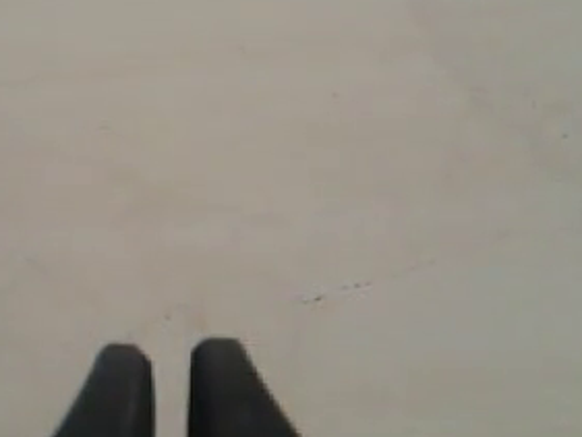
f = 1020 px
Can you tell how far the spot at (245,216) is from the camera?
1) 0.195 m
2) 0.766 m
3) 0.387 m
3
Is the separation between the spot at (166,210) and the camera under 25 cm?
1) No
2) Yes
1
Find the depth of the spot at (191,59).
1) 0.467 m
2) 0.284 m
1
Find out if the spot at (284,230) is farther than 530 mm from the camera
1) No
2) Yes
1
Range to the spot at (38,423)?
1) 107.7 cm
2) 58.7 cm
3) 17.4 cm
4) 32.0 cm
4
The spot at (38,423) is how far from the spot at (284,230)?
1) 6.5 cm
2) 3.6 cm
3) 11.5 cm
3
